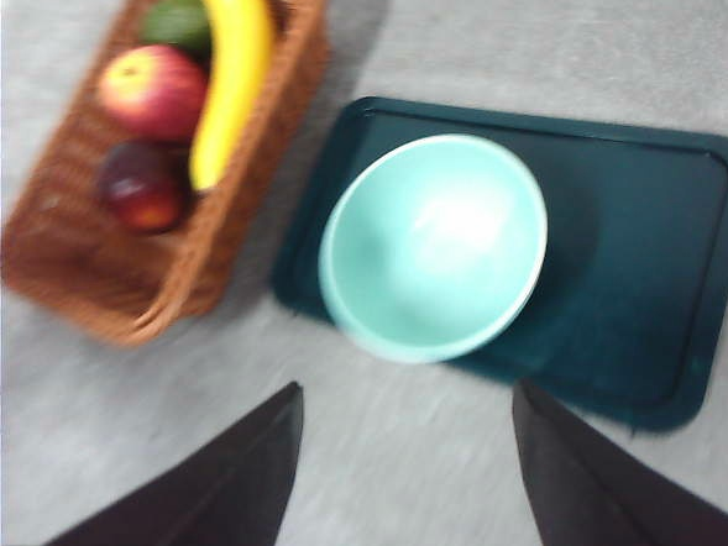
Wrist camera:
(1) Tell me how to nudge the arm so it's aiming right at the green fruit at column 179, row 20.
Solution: Left by 16.4cm, up by 9.1cm
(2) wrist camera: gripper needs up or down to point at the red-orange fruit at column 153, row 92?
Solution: Up
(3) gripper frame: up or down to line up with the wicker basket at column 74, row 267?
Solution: Down
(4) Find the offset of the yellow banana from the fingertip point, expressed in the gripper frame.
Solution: Left by 11.9cm, up by 5.9cm, forward by 29.8cm
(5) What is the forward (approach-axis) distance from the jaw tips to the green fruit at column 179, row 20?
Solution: ~34.1cm
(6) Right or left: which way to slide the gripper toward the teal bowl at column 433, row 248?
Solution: Right
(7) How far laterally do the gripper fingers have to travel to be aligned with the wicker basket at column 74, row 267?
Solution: Left by 25.5cm
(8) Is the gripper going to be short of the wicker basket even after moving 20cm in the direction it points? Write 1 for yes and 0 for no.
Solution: 1
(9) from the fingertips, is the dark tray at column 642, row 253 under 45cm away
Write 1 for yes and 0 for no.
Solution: 1
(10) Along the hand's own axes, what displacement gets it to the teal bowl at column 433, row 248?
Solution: Right by 1.7cm, down by 4.3cm, forward by 22.0cm
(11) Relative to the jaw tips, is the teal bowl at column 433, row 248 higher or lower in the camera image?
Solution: Higher
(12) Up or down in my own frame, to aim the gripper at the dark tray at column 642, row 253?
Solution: Down
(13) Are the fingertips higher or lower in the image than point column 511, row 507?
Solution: Higher
